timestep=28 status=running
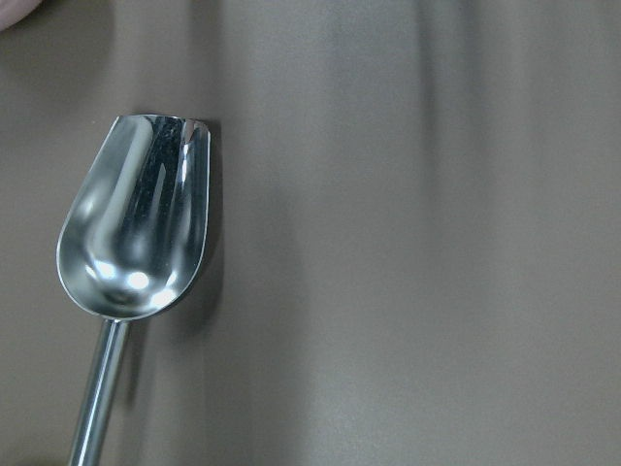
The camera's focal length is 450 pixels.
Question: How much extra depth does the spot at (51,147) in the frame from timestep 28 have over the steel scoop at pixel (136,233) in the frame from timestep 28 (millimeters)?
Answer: roughly 49 millimeters

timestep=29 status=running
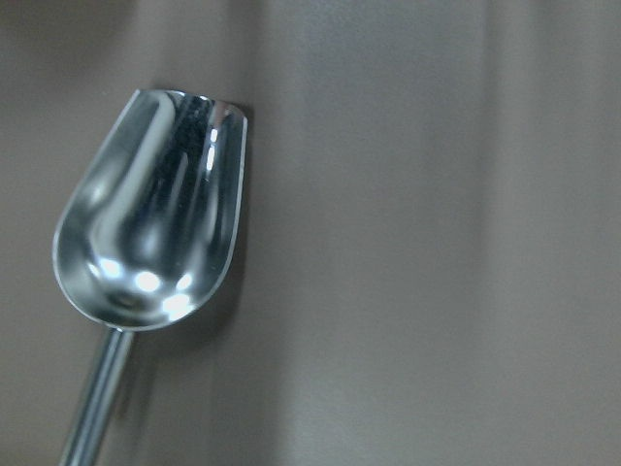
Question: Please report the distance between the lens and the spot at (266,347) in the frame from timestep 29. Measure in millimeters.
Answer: roughly 280 millimeters

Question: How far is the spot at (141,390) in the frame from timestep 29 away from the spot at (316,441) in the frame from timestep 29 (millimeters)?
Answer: roughly 115 millimeters

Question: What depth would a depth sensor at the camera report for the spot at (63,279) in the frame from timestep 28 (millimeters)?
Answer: roughly 276 millimeters

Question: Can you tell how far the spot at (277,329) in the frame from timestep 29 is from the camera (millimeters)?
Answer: roughly 279 millimeters

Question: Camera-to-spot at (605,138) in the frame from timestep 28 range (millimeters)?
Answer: roughly 299 millimeters

